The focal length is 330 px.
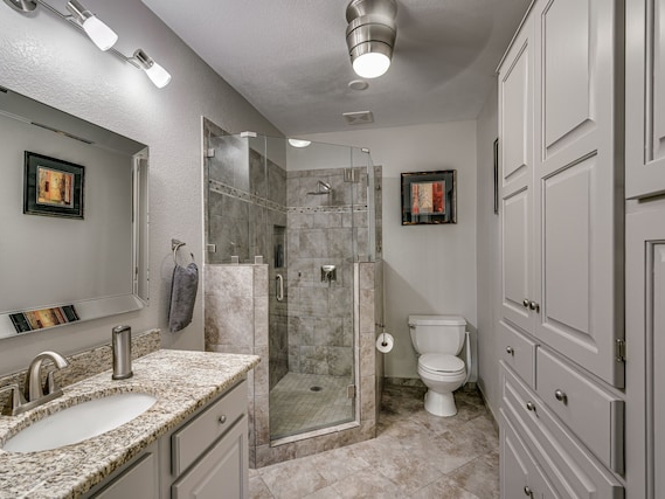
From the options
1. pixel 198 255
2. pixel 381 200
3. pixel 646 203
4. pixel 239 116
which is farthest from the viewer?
pixel 381 200

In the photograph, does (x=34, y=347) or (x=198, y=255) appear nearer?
(x=34, y=347)

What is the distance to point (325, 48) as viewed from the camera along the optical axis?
197 centimetres

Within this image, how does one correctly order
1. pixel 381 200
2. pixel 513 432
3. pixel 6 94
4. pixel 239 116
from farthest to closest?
1. pixel 381 200
2. pixel 239 116
3. pixel 513 432
4. pixel 6 94

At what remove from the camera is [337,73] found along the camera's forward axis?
2.26m

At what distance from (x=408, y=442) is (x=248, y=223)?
1876mm

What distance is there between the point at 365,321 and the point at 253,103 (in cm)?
197

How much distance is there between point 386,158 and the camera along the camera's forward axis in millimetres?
3320

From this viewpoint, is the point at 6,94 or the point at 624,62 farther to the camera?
the point at 6,94

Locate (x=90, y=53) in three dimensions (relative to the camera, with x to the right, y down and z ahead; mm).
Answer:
(-991, -804, 1374)

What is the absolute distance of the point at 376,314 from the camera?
8.34 feet

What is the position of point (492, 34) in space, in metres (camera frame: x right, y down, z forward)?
(0.89, -1.19, 1.85)

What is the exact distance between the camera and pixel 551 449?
1018mm

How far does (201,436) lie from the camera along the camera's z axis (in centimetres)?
114

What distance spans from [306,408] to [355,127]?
8.42 feet

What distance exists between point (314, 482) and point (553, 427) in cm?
144

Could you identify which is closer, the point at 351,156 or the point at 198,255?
the point at 198,255

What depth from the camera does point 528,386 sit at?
1.21m

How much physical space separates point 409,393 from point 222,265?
2.12 m

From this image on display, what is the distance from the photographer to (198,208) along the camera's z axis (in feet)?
6.72

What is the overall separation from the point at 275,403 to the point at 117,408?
120 cm

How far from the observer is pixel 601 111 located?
78cm

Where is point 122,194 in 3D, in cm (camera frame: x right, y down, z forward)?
(-94, -25, 150)
